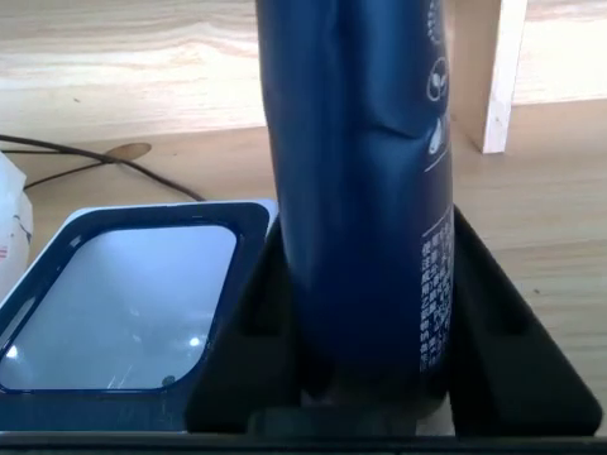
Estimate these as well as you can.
What distance separates pixel (568, 87) from the camera? I need it in cm. Leave out the unit.
40.0
What's the spatial distance between pixel (235, 242) and pixel (479, 349)? I need it in cm. Leave out the unit.
10.6
Say which is nearer to the lens: pixel (244, 91) or pixel (235, 242).
pixel (235, 242)
In three-dimensional space, how far apart are pixel (27, 292) and pixel (244, 91)? I need it in cm. Leave out the unit.
31.4
Which one is farther, camera-wise: pixel (27, 292) or pixel (479, 349)?
pixel (27, 292)
Range to pixel (577, 188)? I need it in cm. Leave out the unit.
27.1
What depth would a depth sensor at the camera report for pixel (137, 427)? I need it in cm. Leave out the unit.
10.8
